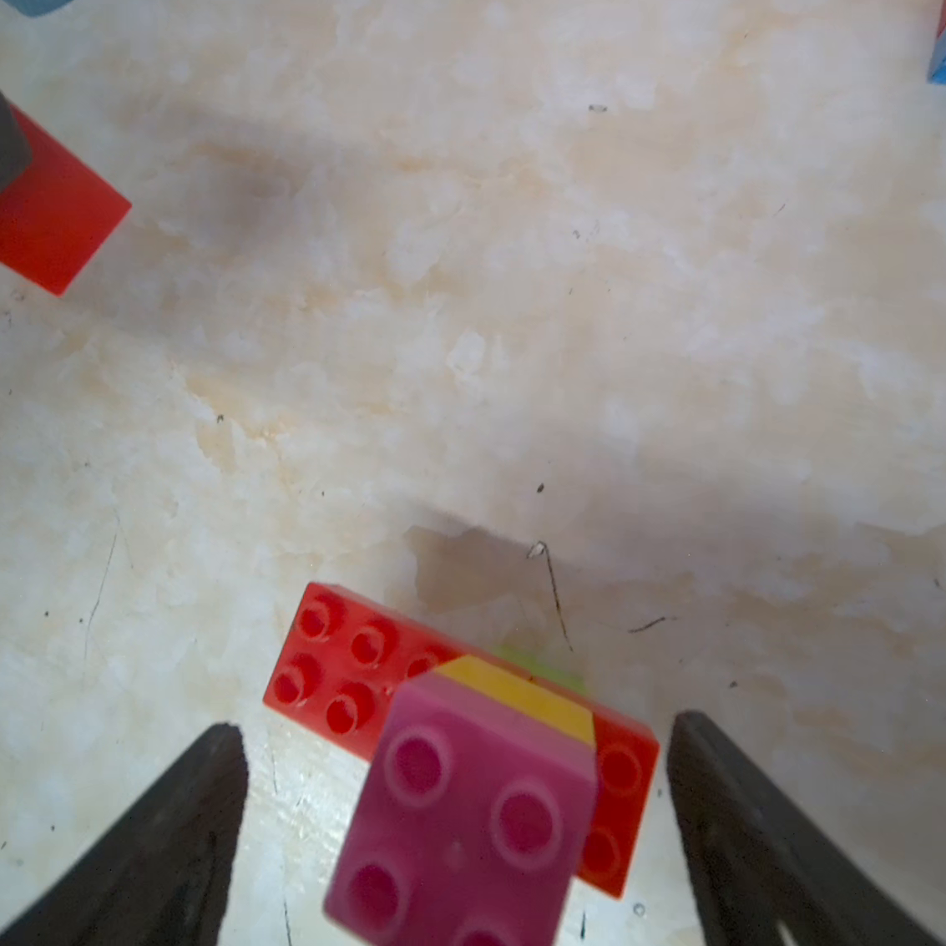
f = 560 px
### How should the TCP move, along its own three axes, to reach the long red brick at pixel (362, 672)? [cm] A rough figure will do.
3 to the left / 3 down / 4 forward

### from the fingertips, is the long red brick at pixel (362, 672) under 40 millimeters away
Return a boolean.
False

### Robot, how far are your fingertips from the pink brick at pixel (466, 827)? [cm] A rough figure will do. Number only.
2

